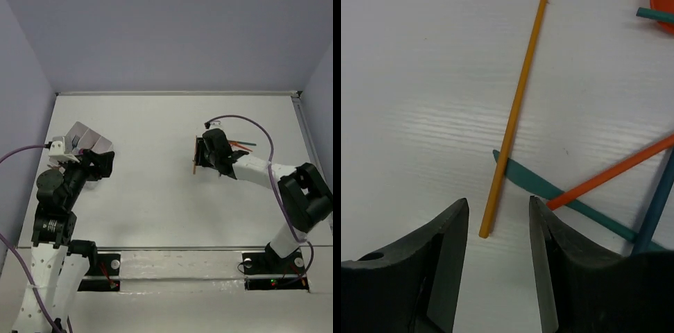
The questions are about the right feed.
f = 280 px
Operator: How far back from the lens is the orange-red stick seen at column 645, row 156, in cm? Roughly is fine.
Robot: 18 cm
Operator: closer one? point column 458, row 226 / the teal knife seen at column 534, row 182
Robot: Point column 458, row 226
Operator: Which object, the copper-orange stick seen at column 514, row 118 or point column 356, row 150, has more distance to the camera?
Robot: Point column 356, row 150
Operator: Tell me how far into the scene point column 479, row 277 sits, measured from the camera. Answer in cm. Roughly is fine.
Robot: 22 cm
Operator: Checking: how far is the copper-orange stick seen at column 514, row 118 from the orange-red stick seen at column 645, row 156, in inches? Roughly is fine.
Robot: 4 in
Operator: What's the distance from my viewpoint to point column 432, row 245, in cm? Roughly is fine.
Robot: 8 cm
